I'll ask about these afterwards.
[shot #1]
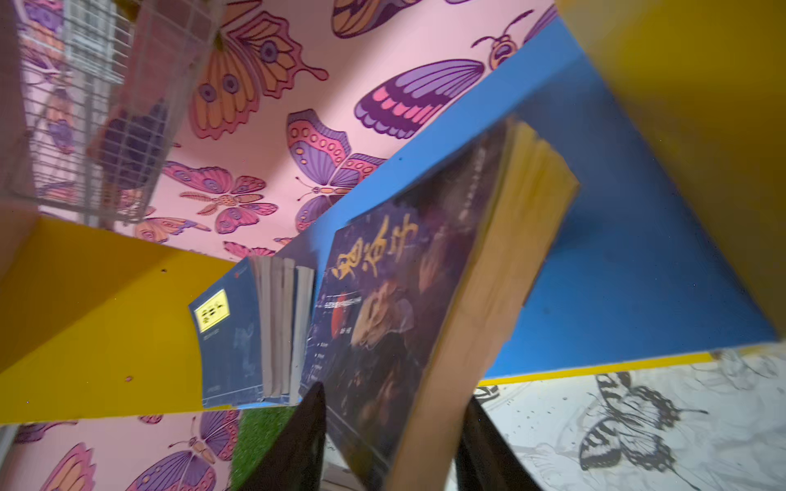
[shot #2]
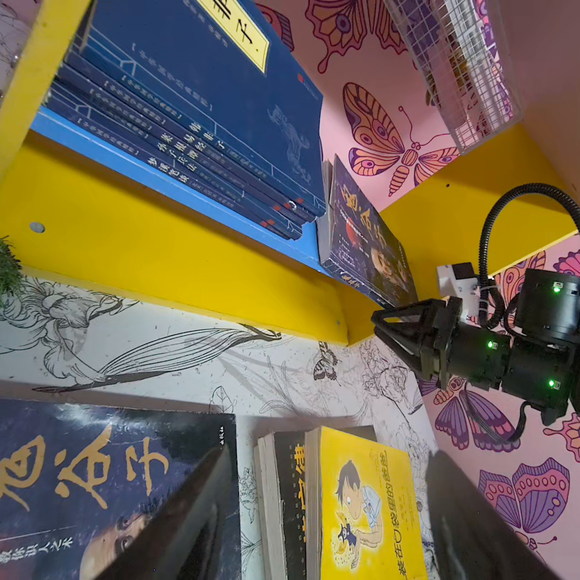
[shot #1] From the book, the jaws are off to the right as seen in the photo.
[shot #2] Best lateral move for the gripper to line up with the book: left.
